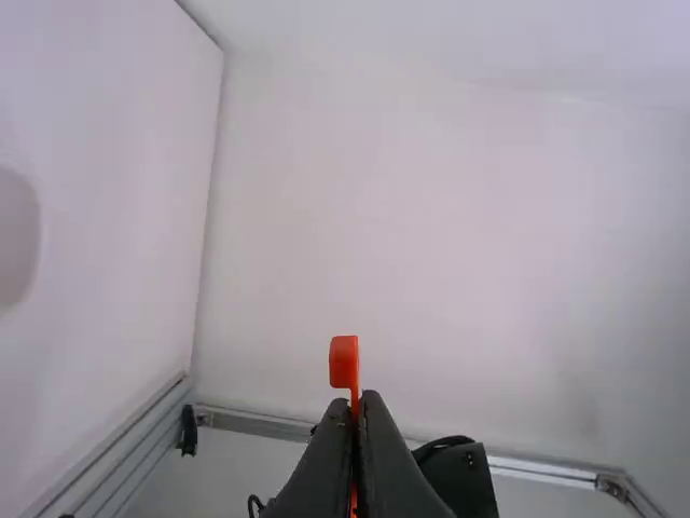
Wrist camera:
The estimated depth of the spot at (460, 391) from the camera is 945 mm.
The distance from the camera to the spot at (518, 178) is 891 mm.
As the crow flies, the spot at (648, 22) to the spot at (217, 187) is 791 mm.
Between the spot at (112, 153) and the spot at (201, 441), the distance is 662 mm.
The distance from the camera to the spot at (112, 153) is 545 mm.
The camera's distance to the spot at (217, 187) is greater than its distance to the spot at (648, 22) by 347 mm.
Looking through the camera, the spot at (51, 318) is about 479 mm away.
